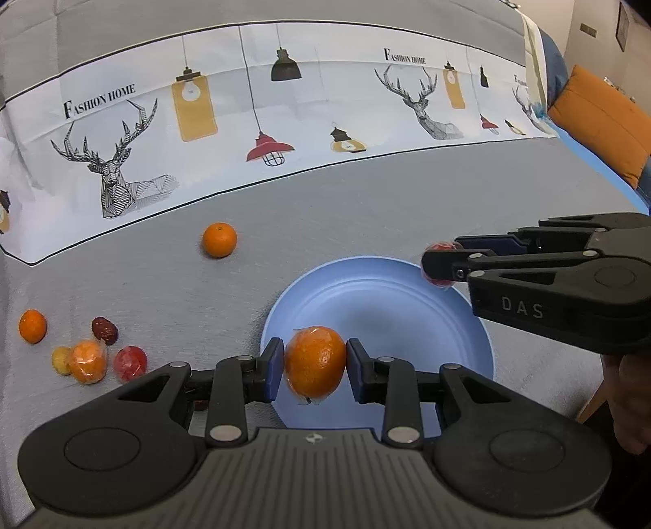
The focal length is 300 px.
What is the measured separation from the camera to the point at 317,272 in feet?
0.925

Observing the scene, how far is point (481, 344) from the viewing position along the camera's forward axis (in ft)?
0.789

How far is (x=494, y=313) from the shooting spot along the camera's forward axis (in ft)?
0.365

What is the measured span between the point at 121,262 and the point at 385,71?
1.975 ft

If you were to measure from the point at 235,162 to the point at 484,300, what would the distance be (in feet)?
1.370

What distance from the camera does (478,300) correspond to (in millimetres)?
119

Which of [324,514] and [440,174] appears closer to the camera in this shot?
[324,514]

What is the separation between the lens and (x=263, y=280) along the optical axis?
30.6 centimetres

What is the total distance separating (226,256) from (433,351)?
0.235 metres

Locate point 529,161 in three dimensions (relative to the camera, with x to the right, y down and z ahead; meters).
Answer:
(0.525, -0.273, 0.573)

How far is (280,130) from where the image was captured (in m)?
0.470

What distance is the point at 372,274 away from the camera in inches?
11.69

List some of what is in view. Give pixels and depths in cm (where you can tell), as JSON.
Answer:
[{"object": "orange cushion", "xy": [602, 122]}, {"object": "red fruit", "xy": [440, 247]}, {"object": "lone orange", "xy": [220, 239], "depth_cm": 31.2}, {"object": "light blue plate", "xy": [387, 309], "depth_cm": 28.2}]

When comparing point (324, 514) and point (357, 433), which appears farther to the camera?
point (357, 433)

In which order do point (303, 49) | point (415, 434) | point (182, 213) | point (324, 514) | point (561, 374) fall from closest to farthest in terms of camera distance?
point (324, 514) → point (415, 434) → point (561, 374) → point (182, 213) → point (303, 49)

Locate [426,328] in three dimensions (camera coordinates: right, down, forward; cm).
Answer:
(10.3, 5.4, 27.0)

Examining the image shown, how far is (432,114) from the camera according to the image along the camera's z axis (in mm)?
594

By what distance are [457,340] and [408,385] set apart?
0.208 m
